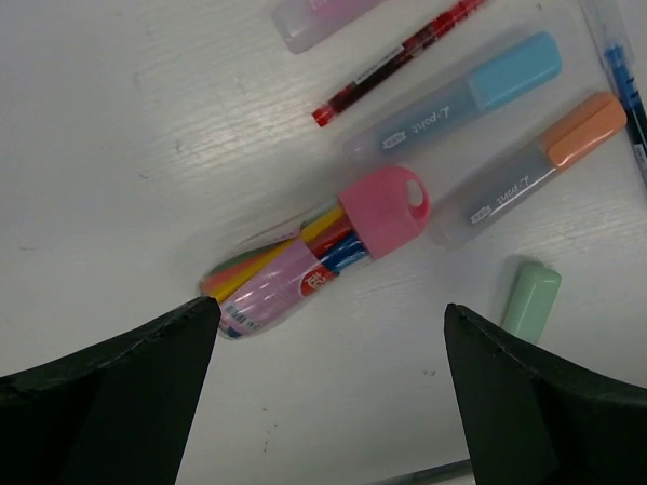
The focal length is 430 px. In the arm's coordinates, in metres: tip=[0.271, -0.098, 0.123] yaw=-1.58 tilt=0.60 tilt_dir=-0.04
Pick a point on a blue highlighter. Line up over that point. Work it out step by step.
Blue highlighter: pixel (531, 62)
Where the gripper would land: (331, 256)
Offset right in the image ≈ 0.100 m
Offset up in the image ≈ 0.097 m
Image right, in the arm's axes = (cos(yaw), sin(yaw)) = (cos(-1.58), sin(-1.58)) = (-0.009, -1.000)
Image up, in the arm's axes = (-sin(yaw), cos(yaw)) = (1.000, -0.009)
Move = offset right · image right + offset up · image up = 0.100 · (-0.009, -1.000) + 0.097 · (1.000, -0.009) = (0.096, -0.101) m
Goal = tip + move = (0.271, -0.098) + (0.096, -0.101) = (0.367, -0.199) m
Length of the move = √(0.096² + (-0.101)²) = 0.139 m
Lined up before the move (within 0.02 m)? 0.139 ≥ 0.02, so no
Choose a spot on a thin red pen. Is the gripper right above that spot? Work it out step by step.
Thin red pen: pixel (449, 18)
Where the gripper would land: (331, 256)
Offset right in the image ≈ 0.059 m
Offset up in the image ≈ 0.118 m
Image right, in the arm's axes = (cos(yaw), sin(yaw)) = (cos(-1.58), sin(-1.58)) = (-0.009, -1.000)
Image up, in the arm's axes = (-sin(yaw), cos(yaw)) = (1.000, -0.009)
Move = offset right · image right + offset up · image up = 0.059 · (-0.009, -1.000) + 0.118 · (1.000, -0.009) = (0.117, -0.060) m
Goal = tip + move = (0.271, -0.098) + (0.117, -0.060) = (0.388, -0.158) m
Length of the move = √(0.117² + (-0.060)²) = 0.131 m
Lined up (within 0.02 m)? 0.131 ≥ 0.02, so no
